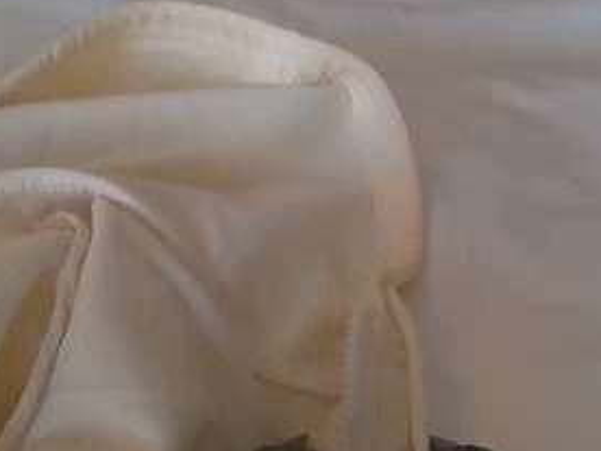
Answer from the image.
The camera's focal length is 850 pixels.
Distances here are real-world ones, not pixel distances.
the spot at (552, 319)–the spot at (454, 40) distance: 23.1 cm
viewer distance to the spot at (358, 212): 28.7 cm
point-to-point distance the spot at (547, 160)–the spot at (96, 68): 17.3 cm
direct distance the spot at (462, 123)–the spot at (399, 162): 7.8 cm
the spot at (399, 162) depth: 29.1 cm
